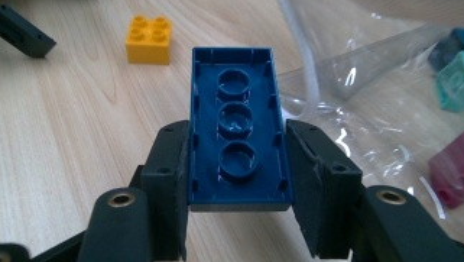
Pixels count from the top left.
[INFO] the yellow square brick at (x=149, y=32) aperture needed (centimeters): 3.2
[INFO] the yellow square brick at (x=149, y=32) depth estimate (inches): 9.3
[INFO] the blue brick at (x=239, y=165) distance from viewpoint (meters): 0.093
